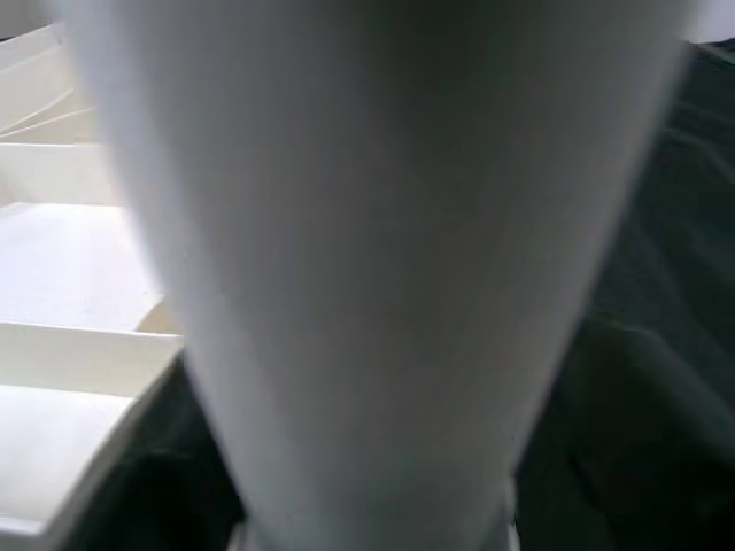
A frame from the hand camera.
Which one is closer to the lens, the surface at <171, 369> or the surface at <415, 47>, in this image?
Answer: the surface at <415, 47>
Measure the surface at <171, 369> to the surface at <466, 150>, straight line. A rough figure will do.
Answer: 5 cm
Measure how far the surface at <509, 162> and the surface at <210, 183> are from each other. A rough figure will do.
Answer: 3 cm
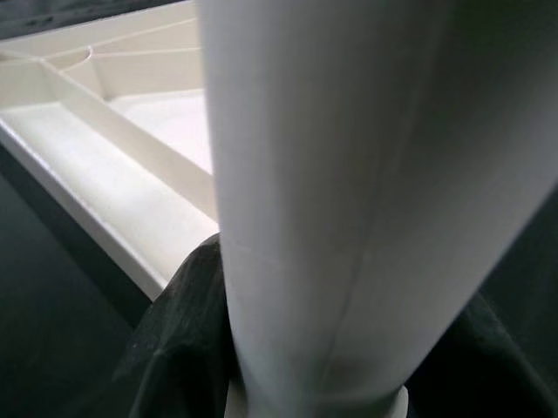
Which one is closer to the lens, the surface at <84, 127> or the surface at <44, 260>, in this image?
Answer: the surface at <44, 260>
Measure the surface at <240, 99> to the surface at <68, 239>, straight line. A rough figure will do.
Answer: 17 cm
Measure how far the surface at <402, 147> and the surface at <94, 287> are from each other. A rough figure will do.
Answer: 16 cm
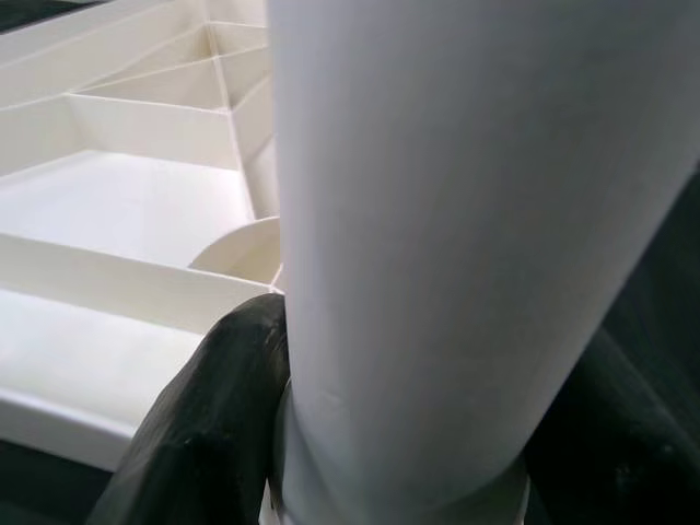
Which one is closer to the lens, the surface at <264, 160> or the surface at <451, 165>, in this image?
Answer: the surface at <451, 165>
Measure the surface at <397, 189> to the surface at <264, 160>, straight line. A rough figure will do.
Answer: 21 cm
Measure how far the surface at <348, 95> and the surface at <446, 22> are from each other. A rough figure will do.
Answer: 1 cm
